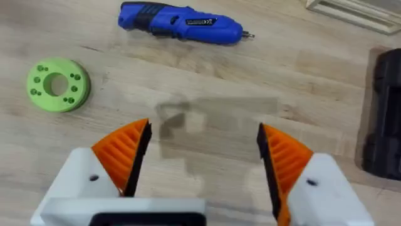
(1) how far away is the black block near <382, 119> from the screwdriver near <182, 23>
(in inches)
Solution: Straight line: 15.6 inches.
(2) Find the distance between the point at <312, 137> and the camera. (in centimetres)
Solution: That's 43.8 centimetres.
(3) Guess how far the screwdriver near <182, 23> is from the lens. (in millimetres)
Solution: That's 373 millimetres.
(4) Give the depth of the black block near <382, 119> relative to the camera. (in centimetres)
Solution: Looks like 41.6 centimetres.
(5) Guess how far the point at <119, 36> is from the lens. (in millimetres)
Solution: Looks like 400 millimetres.
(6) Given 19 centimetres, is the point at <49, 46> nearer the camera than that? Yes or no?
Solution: No.
